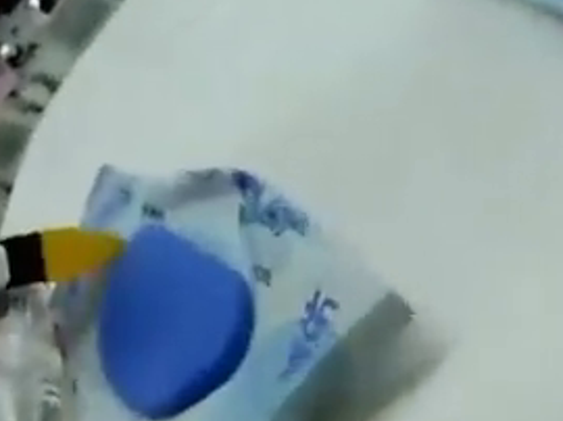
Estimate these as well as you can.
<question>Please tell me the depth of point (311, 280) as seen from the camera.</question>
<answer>around 12.6 cm</answer>
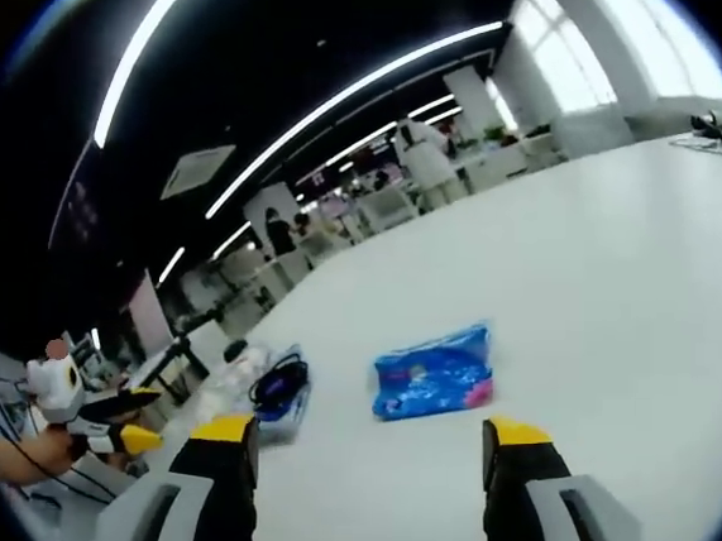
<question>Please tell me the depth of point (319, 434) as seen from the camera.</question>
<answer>around 26.3 cm</answer>
